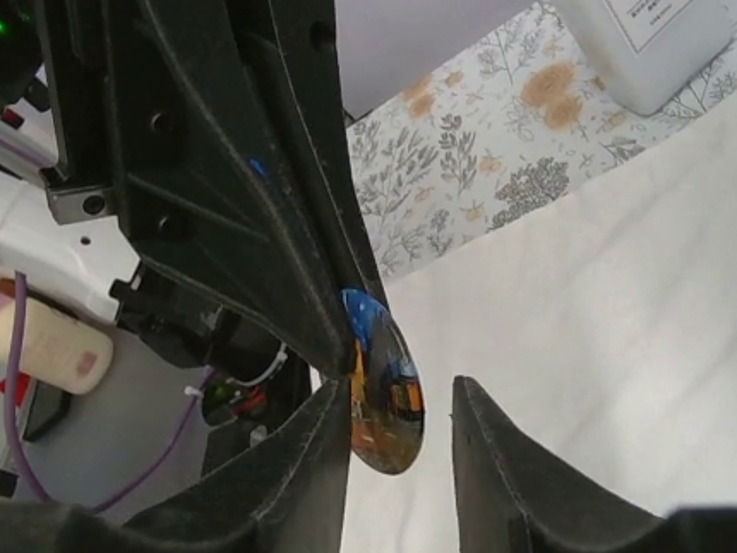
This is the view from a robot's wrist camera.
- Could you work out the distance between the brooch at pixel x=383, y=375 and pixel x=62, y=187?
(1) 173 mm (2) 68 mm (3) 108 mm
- (3) 108 mm
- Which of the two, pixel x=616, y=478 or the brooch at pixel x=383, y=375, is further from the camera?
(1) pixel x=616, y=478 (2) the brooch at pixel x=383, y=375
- (1) pixel x=616, y=478
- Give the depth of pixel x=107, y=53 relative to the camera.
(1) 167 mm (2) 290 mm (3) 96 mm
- (1) 167 mm
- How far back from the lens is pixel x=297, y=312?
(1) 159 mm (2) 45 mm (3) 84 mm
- (1) 159 mm
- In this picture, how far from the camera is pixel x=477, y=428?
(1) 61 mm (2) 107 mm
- (2) 107 mm
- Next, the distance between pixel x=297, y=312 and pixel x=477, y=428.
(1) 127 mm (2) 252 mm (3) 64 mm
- (3) 64 mm
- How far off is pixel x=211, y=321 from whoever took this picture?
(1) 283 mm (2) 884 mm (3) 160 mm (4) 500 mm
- (4) 500 mm
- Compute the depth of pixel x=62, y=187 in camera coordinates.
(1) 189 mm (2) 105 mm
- (1) 189 mm
